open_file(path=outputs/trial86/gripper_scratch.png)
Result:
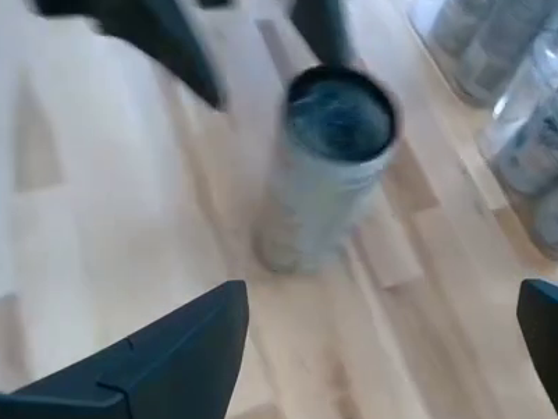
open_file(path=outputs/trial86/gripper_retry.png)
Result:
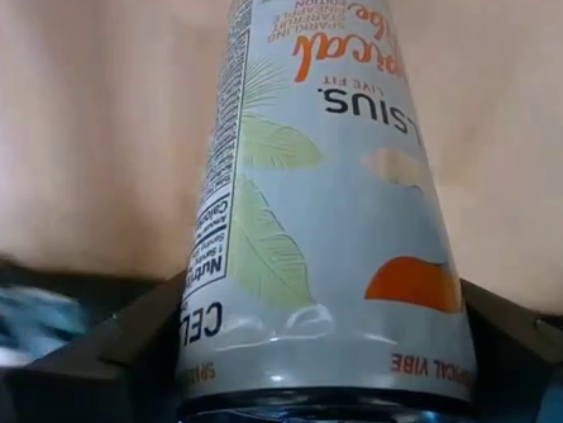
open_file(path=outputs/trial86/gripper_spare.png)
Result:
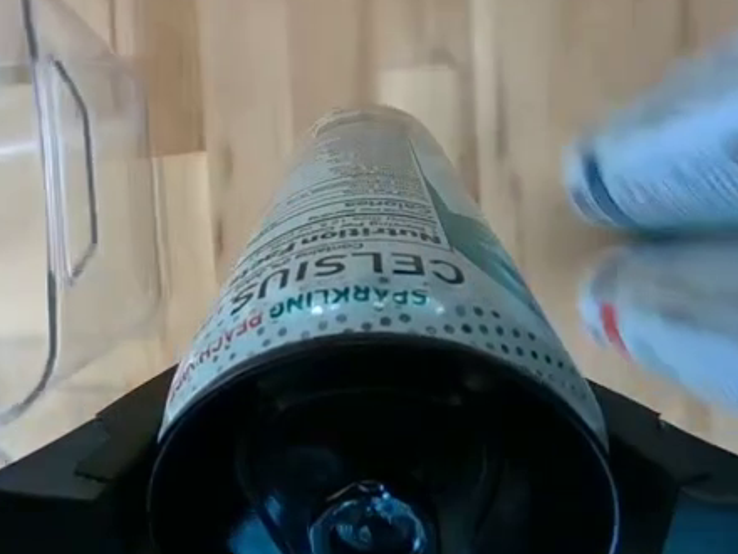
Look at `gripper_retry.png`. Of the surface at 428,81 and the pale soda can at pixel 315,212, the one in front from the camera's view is the pale soda can at pixel 315,212.
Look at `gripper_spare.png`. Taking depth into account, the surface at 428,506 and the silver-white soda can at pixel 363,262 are 3.3cm apart.
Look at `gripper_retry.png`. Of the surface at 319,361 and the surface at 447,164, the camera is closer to the surface at 319,361.
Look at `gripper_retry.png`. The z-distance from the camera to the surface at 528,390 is 6.4cm.
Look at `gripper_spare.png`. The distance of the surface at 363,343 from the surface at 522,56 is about 23.0cm.
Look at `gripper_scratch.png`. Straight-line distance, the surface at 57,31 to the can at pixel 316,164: 30.7cm.
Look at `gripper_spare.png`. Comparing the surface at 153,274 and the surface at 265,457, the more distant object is the surface at 153,274.
